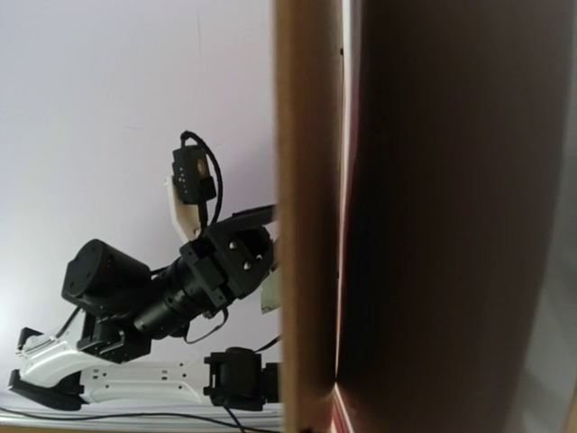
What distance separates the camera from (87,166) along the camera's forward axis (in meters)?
0.78

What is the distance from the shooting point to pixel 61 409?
0.61 metres

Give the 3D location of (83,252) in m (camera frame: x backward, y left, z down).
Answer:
(-0.398, 0.183, 0.032)

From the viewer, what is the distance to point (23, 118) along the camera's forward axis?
738 millimetres

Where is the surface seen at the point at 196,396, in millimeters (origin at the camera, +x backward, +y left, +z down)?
(-633, 127, 260)

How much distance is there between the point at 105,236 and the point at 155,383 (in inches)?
12.10

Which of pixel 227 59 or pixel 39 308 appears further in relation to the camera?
pixel 39 308

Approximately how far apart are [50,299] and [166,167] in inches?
14.45

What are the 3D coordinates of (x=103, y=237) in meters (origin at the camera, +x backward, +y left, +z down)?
(-0.816, 0.334, 0.039)

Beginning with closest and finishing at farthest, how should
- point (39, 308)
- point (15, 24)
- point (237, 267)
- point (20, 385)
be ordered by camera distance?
point (237, 267), point (20, 385), point (15, 24), point (39, 308)

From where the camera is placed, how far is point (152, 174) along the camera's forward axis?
2.588 ft

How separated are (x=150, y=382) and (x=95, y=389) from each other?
0.08 meters

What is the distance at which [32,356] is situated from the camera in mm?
558

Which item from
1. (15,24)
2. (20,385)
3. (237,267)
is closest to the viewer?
(237,267)

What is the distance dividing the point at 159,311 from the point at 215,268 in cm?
9.1

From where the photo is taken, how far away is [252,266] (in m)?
0.38

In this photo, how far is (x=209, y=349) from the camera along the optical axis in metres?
0.92

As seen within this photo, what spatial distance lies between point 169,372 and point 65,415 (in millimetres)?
421

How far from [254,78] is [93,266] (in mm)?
481

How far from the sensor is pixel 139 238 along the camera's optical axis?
2.702ft

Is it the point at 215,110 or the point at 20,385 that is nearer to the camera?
the point at 20,385

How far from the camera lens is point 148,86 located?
0.74 metres
